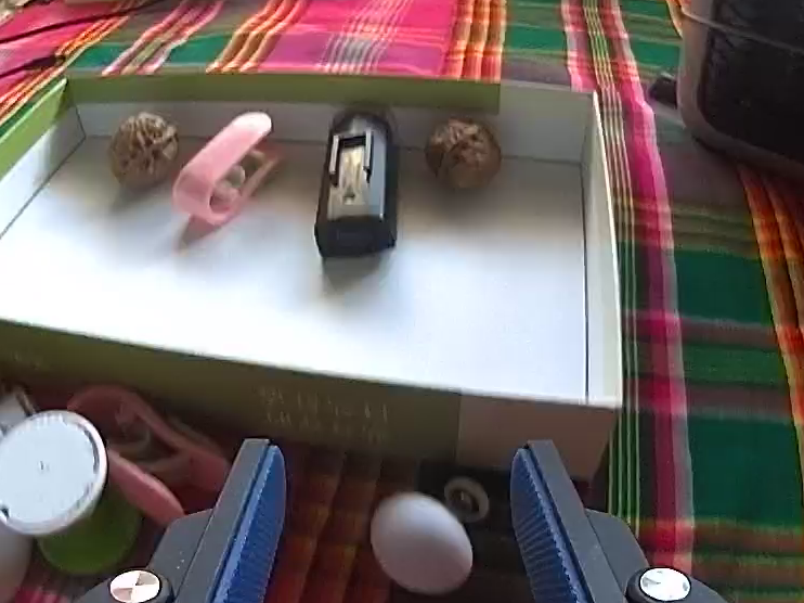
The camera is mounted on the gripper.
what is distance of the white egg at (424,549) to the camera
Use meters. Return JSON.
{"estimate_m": 0.139}
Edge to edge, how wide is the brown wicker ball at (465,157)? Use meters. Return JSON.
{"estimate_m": 0.028}
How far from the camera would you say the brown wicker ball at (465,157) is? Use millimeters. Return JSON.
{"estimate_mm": 238}
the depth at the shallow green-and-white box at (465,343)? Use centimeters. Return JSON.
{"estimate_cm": 20.4}
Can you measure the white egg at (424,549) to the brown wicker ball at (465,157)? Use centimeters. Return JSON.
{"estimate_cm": 14.6}
